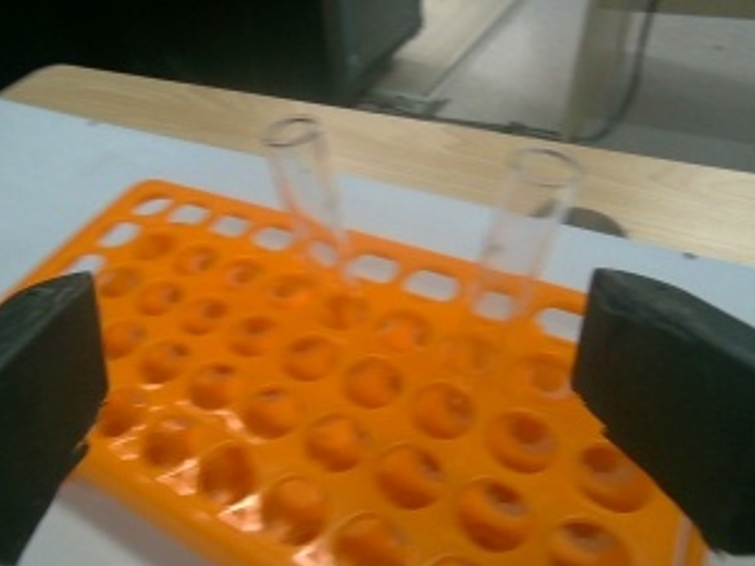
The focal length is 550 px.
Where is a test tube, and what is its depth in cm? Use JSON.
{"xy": [294, 140], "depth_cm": 14.3}
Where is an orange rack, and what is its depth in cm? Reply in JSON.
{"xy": [354, 438], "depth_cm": 15.7}
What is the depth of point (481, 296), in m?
0.18
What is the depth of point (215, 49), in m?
1.35
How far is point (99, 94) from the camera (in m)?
0.51
